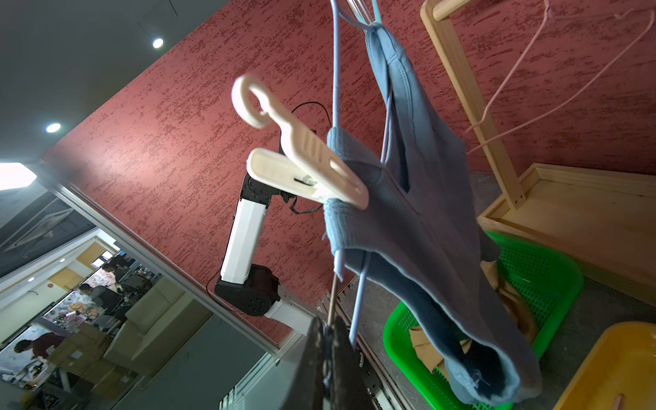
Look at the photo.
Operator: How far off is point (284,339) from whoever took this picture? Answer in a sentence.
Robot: The z-distance from the camera to point (284,339) is 94.3 cm.
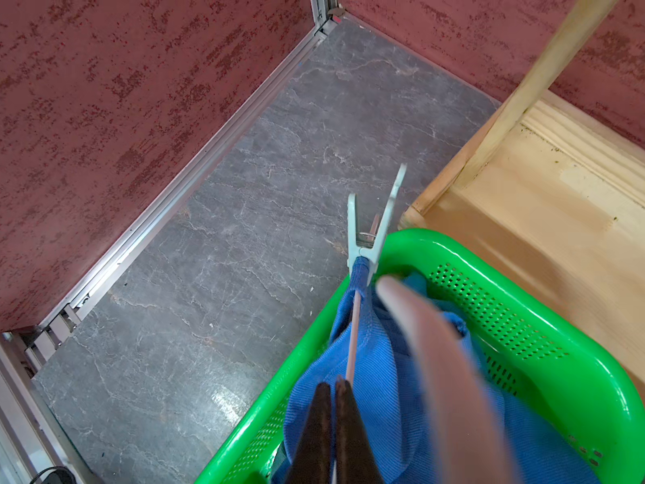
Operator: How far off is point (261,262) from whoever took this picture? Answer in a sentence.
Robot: The z-distance from the camera to point (261,262) is 38.6 cm.
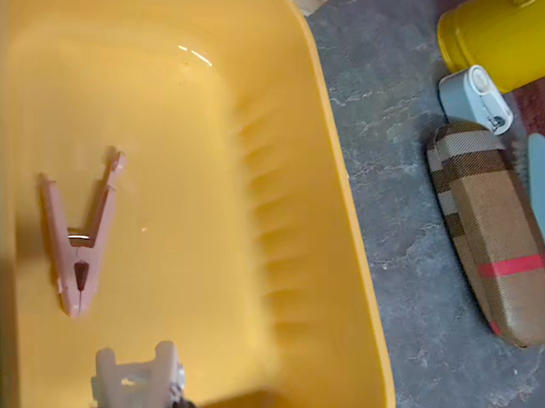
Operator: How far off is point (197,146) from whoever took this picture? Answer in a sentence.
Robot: The z-distance from the camera to point (197,146) is 25.7 cm.
